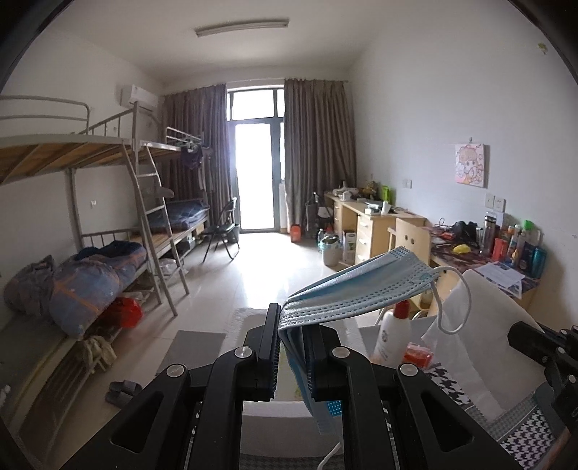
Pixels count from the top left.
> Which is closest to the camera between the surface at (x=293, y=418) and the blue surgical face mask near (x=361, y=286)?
blue surgical face mask near (x=361, y=286)
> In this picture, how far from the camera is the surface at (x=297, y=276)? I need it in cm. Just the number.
240.9
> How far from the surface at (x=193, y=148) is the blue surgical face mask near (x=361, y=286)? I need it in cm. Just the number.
300.4
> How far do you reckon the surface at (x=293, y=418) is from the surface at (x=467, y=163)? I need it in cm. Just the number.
172.8
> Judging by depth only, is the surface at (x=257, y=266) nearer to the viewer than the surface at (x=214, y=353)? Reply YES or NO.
NO
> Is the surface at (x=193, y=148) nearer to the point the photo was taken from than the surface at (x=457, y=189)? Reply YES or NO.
NO
